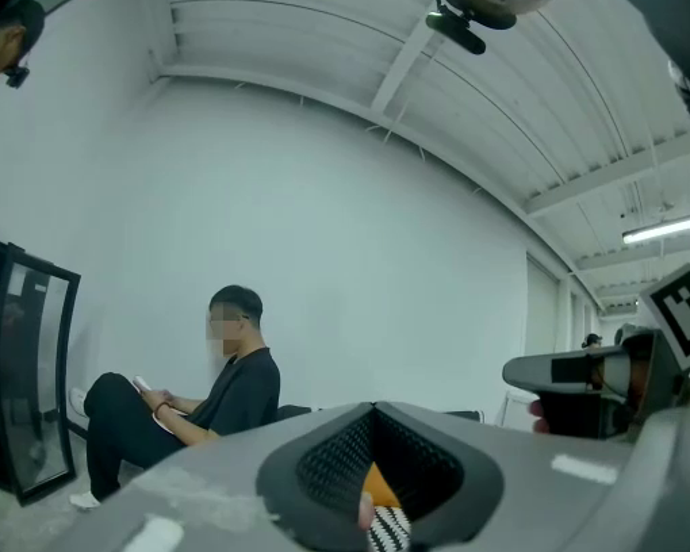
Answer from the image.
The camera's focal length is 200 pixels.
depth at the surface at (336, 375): 40.9 in
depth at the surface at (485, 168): 61.1 in
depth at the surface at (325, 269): 45.9 in
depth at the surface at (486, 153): 56.0 in
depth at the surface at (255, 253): 42.1 in
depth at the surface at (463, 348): 53.6 in
